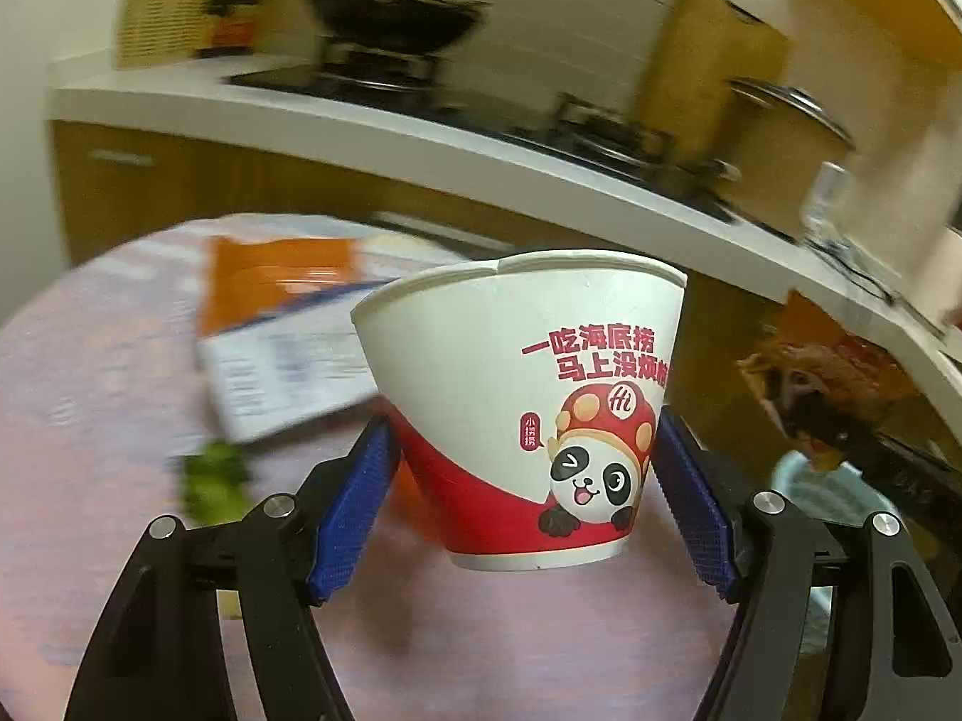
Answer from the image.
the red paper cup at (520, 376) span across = 7 cm
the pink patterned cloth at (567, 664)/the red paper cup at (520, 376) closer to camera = The red paper cup
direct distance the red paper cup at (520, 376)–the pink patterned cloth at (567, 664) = 18 cm
